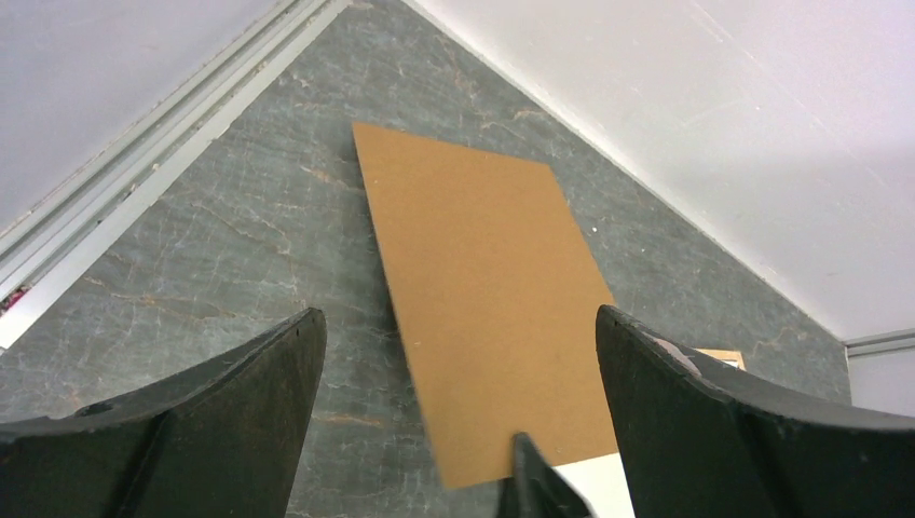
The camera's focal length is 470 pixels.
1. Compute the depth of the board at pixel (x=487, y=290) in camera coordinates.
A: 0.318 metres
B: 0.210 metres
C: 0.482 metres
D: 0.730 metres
C
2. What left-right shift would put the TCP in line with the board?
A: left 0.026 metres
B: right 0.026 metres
B
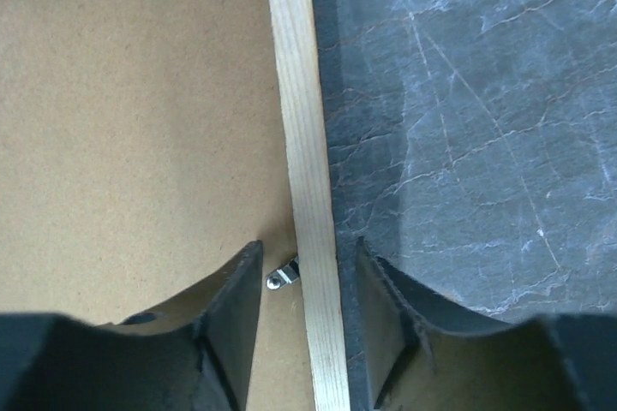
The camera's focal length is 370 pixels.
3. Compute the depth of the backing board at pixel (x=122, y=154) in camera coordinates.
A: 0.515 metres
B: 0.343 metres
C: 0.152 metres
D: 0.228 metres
C
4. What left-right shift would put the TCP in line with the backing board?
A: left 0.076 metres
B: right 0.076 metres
A
